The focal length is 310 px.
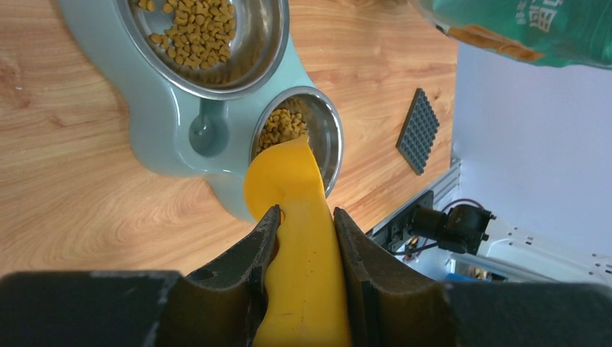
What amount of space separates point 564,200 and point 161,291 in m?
0.95

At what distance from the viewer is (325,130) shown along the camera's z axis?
1.170ft

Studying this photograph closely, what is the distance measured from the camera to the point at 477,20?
287 millimetres

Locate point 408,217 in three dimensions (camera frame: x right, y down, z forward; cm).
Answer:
(20.1, 8.5, 65.1)

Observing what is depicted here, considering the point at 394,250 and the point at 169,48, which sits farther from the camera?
the point at 394,250

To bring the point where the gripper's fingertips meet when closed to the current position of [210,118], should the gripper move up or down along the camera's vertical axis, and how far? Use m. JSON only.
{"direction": "up", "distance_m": 0.063}

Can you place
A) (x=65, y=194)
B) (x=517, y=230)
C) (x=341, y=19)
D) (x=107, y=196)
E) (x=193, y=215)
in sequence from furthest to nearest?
(x=517, y=230)
(x=341, y=19)
(x=193, y=215)
(x=107, y=196)
(x=65, y=194)

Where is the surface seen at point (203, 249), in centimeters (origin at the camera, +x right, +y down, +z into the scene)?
(-10.8, 7.3, 31.1)

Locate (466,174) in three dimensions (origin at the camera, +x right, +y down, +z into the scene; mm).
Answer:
(441, -6, 885)

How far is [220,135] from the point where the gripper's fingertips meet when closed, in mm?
134

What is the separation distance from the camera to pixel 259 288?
77mm

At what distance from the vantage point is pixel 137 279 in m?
0.03

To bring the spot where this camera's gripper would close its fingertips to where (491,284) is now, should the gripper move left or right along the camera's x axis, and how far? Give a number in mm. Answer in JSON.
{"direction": "right", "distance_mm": 21}

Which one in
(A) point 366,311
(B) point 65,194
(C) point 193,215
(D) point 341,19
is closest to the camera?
(A) point 366,311

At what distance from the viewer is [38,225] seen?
21.1cm

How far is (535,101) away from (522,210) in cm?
28.2

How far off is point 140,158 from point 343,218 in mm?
197

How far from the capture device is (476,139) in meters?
0.84

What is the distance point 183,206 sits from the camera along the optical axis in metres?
0.29

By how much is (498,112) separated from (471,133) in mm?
84

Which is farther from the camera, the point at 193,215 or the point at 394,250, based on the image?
the point at 394,250

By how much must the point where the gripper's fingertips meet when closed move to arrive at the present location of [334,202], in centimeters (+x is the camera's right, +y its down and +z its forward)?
(3.5, 2.0, 31.1)

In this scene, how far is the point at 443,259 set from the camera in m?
0.86

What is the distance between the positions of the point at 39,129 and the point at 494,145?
89.8 cm

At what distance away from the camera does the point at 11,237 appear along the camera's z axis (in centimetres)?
20.2

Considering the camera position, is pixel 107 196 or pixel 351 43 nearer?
pixel 107 196

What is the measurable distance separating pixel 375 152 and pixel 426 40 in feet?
0.85
